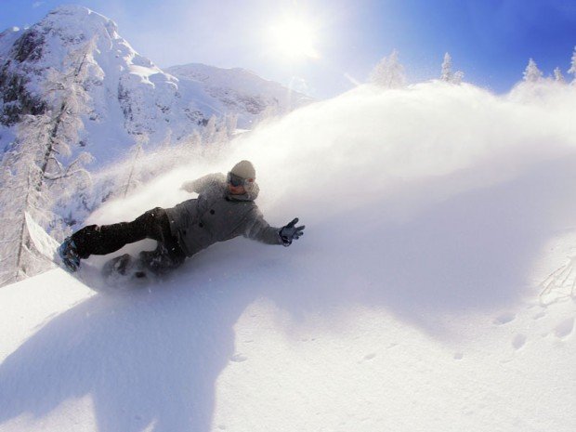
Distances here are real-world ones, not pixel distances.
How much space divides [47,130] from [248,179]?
46.0ft

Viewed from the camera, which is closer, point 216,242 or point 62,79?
point 216,242

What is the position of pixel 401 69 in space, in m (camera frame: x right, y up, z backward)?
(10.69, 13.79, -33.59)

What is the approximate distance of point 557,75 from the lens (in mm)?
44719

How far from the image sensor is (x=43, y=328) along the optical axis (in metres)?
3.16

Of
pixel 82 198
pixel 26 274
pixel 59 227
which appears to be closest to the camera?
pixel 26 274

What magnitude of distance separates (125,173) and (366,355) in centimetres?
3470

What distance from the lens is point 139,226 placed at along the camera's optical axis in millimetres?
3625

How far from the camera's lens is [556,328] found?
2.06 m

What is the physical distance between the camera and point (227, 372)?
234cm

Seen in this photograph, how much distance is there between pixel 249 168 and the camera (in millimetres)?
3773

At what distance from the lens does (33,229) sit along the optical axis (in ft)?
14.7

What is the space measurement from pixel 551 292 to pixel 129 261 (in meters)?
3.56

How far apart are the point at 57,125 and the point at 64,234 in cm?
844

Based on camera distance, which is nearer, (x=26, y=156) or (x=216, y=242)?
(x=216, y=242)

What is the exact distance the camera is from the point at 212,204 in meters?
3.85

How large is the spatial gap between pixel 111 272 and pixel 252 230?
56.6 inches

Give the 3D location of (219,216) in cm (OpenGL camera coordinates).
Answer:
(-73, 0, -381)

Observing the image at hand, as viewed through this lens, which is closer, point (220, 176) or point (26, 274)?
point (220, 176)

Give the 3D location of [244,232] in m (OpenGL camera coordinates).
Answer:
(-0.46, -0.18, -3.85)

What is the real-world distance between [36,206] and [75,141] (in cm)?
308

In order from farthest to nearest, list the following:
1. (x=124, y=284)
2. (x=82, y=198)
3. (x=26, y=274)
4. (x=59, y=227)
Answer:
(x=82, y=198), (x=59, y=227), (x=26, y=274), (x=124, y=284)

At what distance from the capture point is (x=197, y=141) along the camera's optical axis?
5128 centimetres
